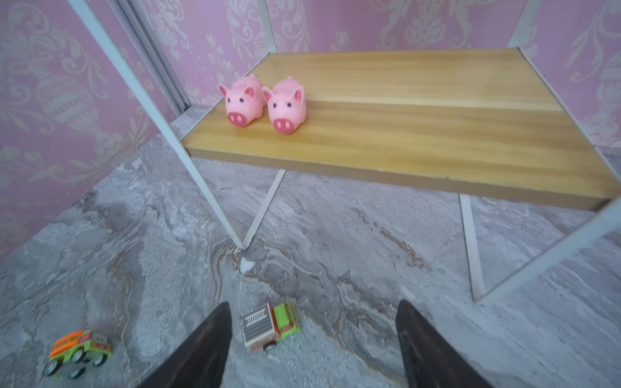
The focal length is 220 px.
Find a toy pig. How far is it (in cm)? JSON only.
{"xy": [285, 99], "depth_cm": 16.4}
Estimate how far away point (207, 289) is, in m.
0.27
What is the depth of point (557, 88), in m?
0.33
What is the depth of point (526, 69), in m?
0.20
